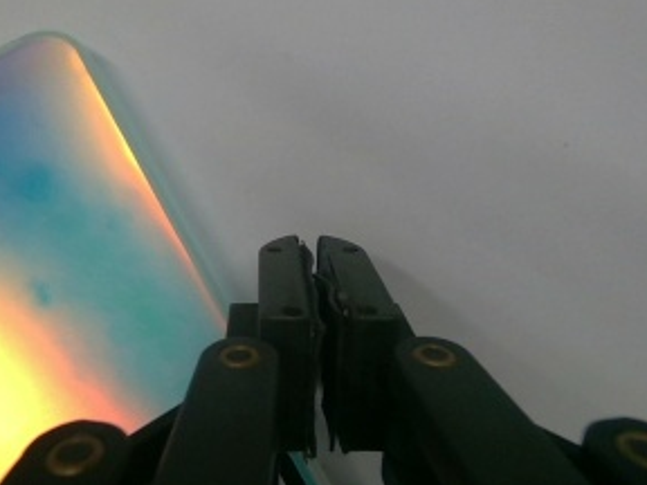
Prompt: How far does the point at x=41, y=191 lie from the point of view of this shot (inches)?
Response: That's 4.4 in.

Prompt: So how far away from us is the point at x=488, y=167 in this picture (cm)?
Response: Somewhere near 12.3 cm.

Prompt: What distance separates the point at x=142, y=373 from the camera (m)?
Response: The point at x=142, y=373 sits about 0.093 m away.

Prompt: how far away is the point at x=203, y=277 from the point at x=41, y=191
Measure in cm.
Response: roughly 4.9 cm

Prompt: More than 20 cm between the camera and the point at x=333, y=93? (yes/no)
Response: no

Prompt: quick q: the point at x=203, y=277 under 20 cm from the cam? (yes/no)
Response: yes

